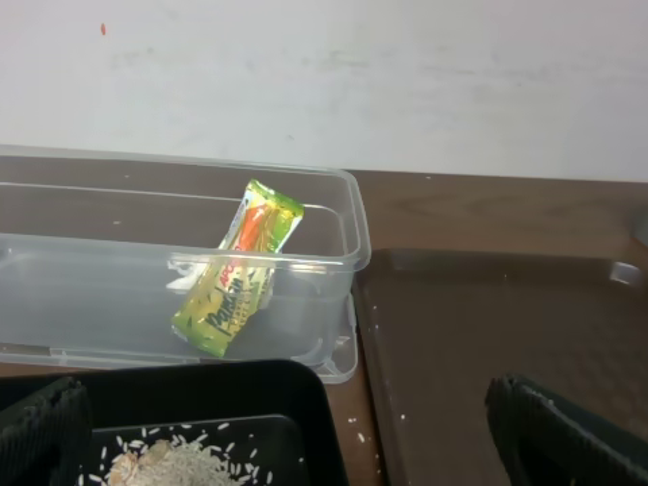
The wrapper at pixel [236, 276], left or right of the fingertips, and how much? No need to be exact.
Roughly 3 cm left.
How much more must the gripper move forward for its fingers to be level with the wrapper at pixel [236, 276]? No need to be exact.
Estimated 16 cm.
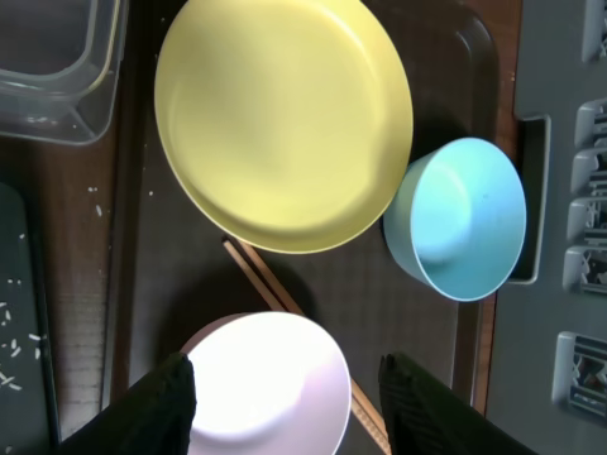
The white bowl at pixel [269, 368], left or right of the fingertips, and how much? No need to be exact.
Roughly 1 cm left.
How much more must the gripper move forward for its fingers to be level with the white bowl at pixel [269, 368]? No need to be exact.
Estimated 14 cm.
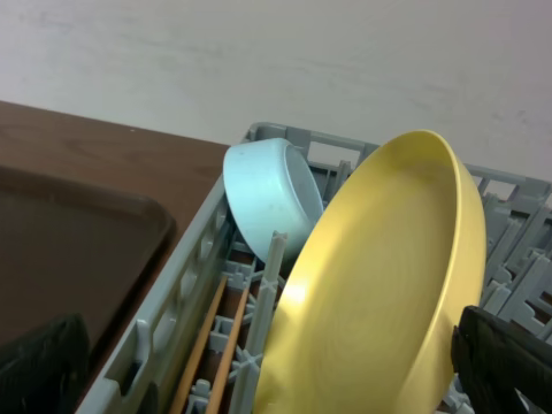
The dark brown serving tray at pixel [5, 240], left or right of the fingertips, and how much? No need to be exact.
Roughly 24 cm left.
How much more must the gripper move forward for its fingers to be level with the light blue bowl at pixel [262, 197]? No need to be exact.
Estimated 20 cm.
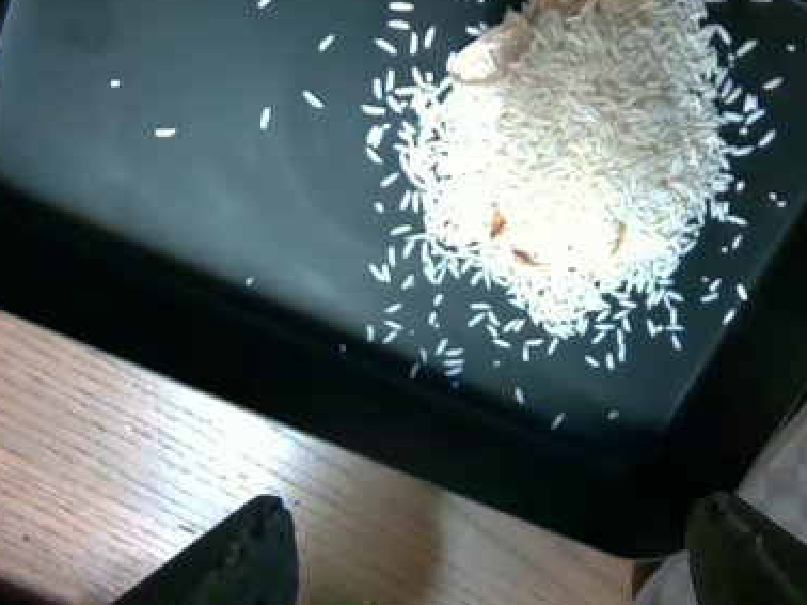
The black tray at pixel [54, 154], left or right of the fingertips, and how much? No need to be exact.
Roughly 13 cm left.
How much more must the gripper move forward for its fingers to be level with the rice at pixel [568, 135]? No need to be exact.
Estimated 14 cm.
